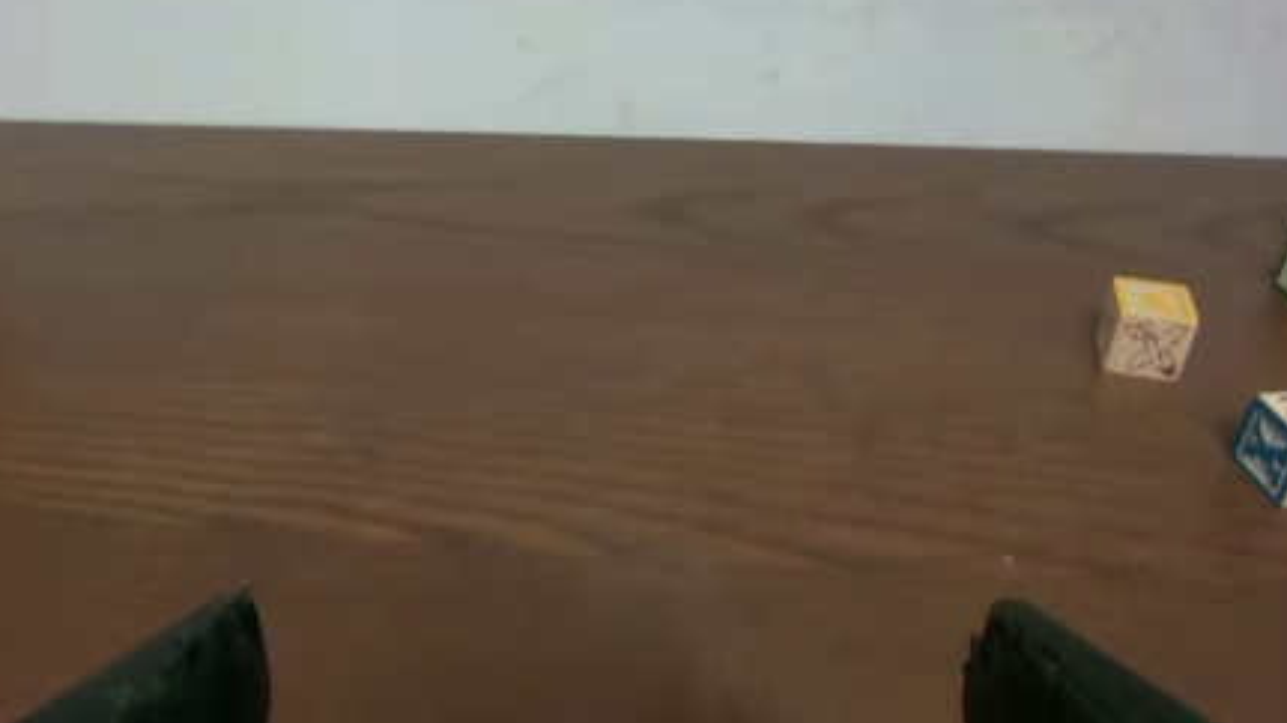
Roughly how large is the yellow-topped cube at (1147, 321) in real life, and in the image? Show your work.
Actual size ≈ 3.8 cm
Opposite edges: (1140, 373), (1154, 282)
Size in the image = √((1154 − 1140)² + (373 − 282)²) = 92 px
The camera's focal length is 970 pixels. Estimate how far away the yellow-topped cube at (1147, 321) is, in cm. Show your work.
Depth = focal length × actual size / size in the image = 970 × 3.8 / 92 = 40.1 cm
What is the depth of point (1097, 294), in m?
0.46
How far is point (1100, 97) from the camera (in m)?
0.57
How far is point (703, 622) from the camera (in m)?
0.30
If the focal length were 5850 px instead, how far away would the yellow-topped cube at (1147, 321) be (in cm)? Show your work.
Depth = focal length × actual size / size in the image = 5850 × 3.8 / 92 = 241.6 cm
